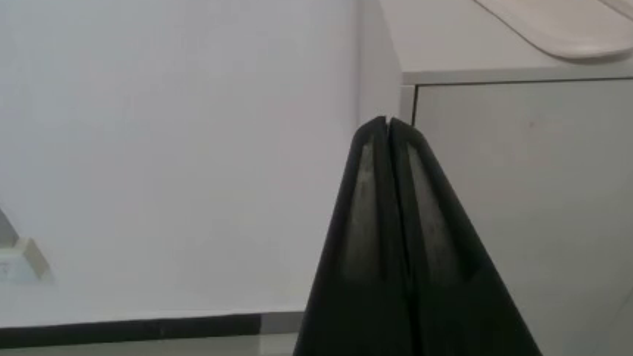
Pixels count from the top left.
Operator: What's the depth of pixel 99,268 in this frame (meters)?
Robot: 0.70
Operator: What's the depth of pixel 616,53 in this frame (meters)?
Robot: 0.25
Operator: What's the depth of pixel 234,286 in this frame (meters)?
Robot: 0.73
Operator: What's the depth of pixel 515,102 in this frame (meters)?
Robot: 0.26
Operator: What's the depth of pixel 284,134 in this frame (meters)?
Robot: 0.56
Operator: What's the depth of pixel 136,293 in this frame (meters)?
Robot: 0.74
